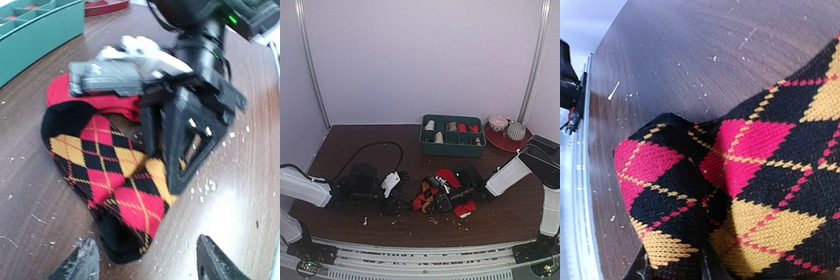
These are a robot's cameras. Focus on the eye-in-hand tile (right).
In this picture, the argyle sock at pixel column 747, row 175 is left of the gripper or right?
Right.
